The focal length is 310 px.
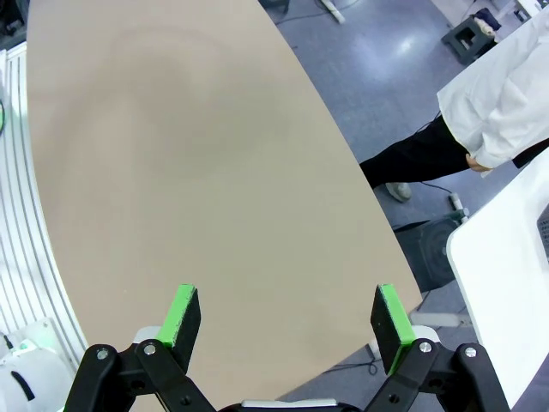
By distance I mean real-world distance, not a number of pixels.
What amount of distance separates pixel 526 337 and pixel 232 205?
0.918m

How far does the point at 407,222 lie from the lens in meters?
1.678

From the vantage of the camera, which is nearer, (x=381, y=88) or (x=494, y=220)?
(x=494, y=220)

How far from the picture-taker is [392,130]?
1821mm

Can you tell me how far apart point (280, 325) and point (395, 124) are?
1.718 m

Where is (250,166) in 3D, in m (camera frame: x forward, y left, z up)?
(0.554, 0.046, 0.083)

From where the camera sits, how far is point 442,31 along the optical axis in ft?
7.797

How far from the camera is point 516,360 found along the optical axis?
0.627m

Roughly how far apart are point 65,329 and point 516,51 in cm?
130.9

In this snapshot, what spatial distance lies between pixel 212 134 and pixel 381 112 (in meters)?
1.586

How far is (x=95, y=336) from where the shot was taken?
0.416 metres

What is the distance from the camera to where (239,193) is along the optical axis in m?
0.537

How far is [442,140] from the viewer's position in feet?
3.172

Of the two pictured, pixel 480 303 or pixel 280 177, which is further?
pixel 480 303

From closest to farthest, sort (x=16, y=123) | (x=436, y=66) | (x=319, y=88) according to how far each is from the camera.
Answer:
(x=16, y=123)
(x=319, y=88)
(x=436, y=66)

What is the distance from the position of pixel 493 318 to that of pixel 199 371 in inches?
28.07

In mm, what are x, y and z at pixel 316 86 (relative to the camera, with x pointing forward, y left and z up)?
(1760, -240, 764)

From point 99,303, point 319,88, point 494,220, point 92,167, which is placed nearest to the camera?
point 99,303

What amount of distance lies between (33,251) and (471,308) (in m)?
1.021

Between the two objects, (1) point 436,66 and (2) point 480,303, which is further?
(1) point 436,66

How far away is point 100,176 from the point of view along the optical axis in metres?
0.482

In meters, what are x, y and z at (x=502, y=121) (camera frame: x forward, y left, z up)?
(0.686, -0.639, 0.259)

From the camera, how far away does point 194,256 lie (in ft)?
1.614
